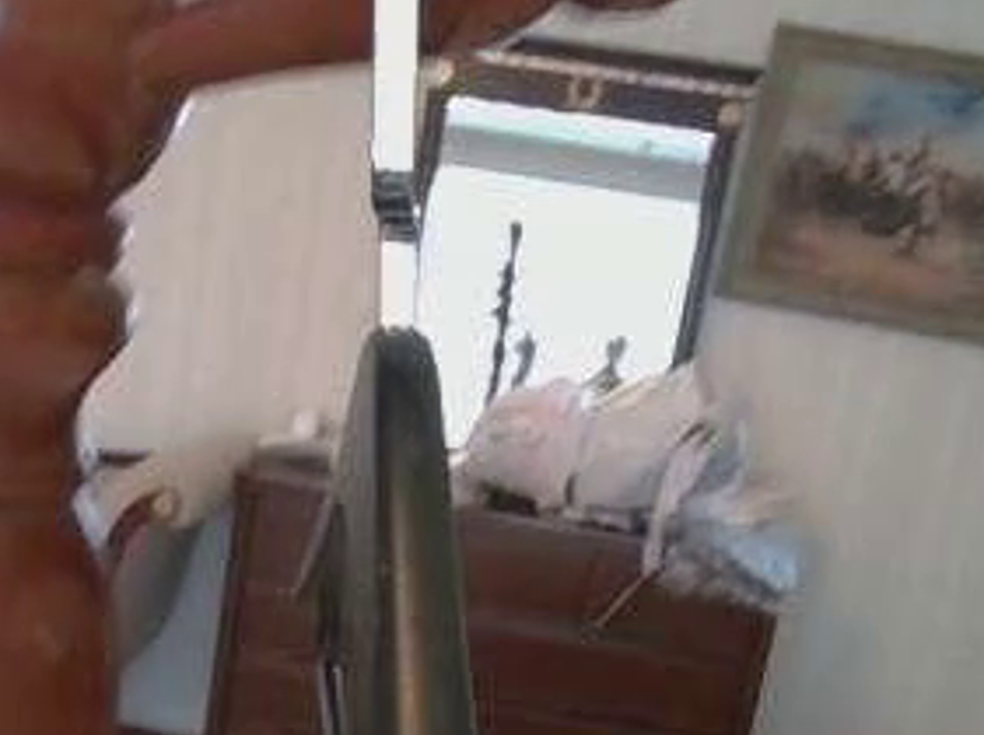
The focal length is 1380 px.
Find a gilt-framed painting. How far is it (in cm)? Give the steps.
Position in the image: (926, 190)
Endpoints: (908, 326), (957, 54)
Size in pixels = sqrt((957 - 908)^2 + (326 - 54)^2) = 276 px
True size: about 59.9 cm
Distance from the camera = focal length * true size / size in pixels = 1380 * 59.9 / 276 = 299.5 cm
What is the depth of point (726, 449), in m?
2.84
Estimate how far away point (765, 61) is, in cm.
308.8
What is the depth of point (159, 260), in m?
3.34
